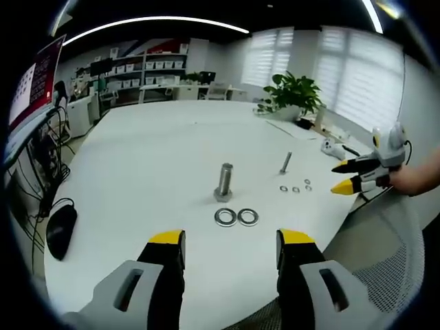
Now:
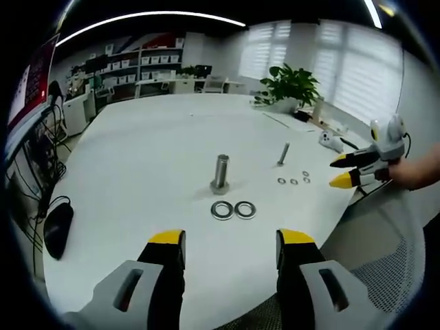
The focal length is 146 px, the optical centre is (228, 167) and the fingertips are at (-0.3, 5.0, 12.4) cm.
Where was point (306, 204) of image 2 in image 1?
[308, 211]
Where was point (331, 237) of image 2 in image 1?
[332, 243]
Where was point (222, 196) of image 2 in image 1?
[225, 204]
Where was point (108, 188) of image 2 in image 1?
[112, 191]
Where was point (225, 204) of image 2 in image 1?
[228, 211]
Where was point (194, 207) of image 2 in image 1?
[198, 213]
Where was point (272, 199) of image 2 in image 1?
[275, 207]
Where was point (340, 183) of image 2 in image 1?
[342, 190]
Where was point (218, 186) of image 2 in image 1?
[222, 194]
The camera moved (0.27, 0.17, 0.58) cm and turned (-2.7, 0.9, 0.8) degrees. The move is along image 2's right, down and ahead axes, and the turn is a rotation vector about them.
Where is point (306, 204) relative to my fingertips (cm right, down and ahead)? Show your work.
Same point in image 1: (308, 211)
Lens distortion: too large to triangulate
Depth ≈ 25.5 cm
Right of the camera ≈ 15.6 cm
Down from the camera ≈ 7.4 cm
From the fingertips = (right, down, depth) - fingertips = (15.6, 7.4, 25.5) - (-0.3, 5.0, 12.4) = (15.9, 2.4, 13.1) cm
Between the fingers? no
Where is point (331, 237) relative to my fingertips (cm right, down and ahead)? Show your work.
Same point in image 1: (332, 243)
Lens distortion: too large to triangulate
Depth ≈ 19.4 cm
Right of the camera ≈ 18.6 cm
Down from the camera ≈ 12.8 cm
From the fingertips = (right, down, depth) - fingertips = (18.6, 12.8, 19.4) - (-0.3, 5.0, 12.4) = (18.9, 7.8, 7.0) cm
Between the fingers? no
